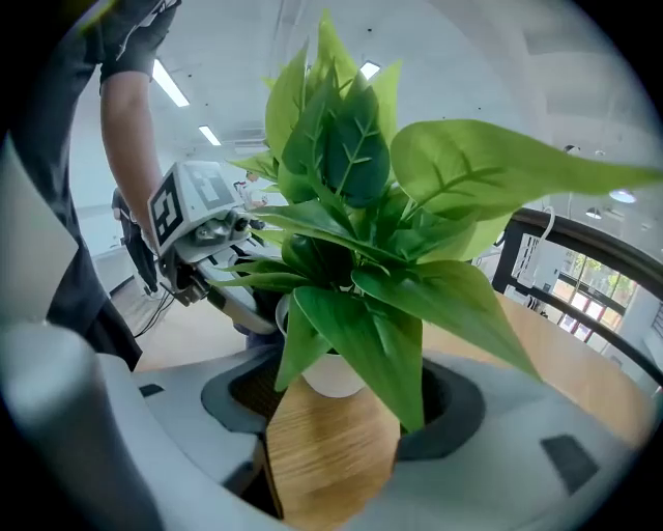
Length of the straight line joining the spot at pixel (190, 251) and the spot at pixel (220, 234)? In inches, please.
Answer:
1.3 in
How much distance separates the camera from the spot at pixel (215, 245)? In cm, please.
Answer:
13.7 cm
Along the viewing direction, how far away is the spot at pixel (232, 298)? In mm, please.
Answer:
125 mm
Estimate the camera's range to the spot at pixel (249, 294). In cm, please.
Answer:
13.8 cm
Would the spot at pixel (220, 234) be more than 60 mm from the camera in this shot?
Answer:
yes
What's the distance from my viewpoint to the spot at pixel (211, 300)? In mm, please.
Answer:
130 mm
